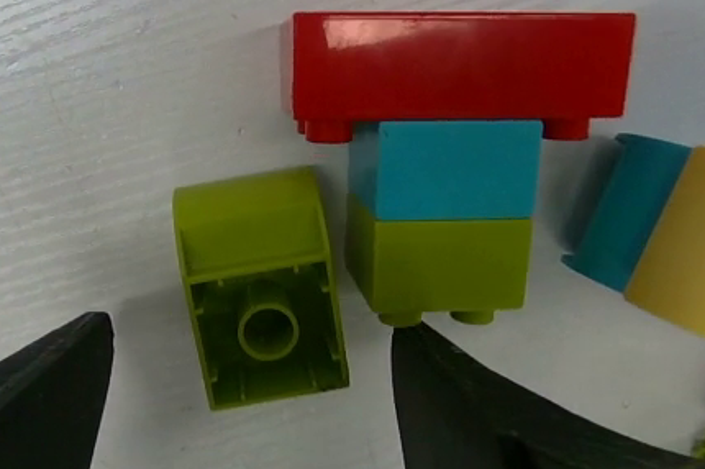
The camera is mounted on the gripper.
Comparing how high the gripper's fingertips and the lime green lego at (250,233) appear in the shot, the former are lower.
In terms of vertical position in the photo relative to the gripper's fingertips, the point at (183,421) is further down.
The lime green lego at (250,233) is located 3 centimetres from the end effector's fingertips.
